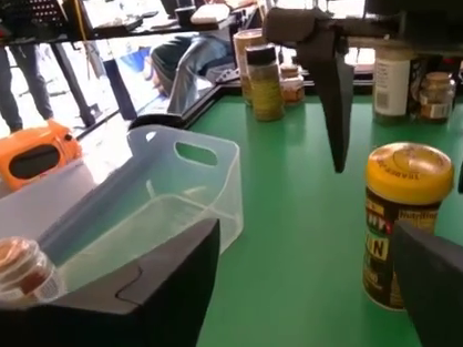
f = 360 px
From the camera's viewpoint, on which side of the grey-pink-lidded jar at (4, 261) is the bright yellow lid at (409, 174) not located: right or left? Left
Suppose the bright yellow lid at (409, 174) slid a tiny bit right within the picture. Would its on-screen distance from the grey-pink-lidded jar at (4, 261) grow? Yes
